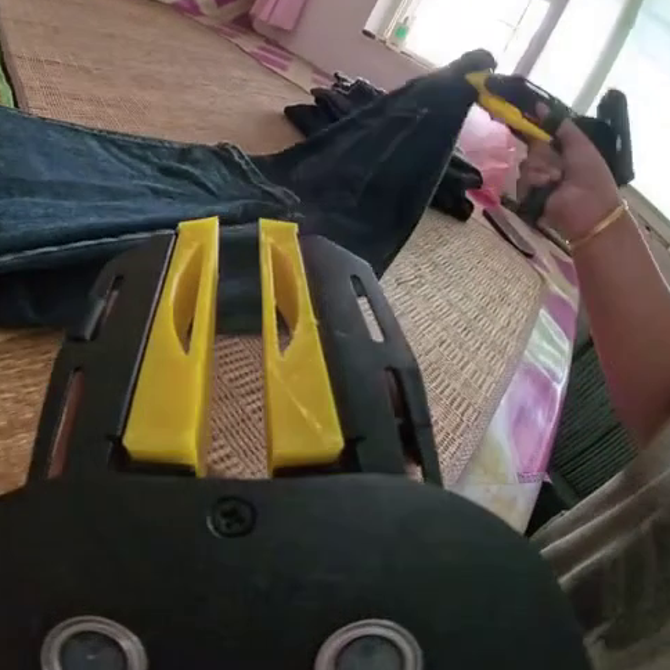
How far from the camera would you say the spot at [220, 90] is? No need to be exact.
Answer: 81 cm
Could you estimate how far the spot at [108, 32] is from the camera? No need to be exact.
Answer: 74 cm
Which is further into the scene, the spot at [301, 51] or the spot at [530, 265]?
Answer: The spot at [301, 51]
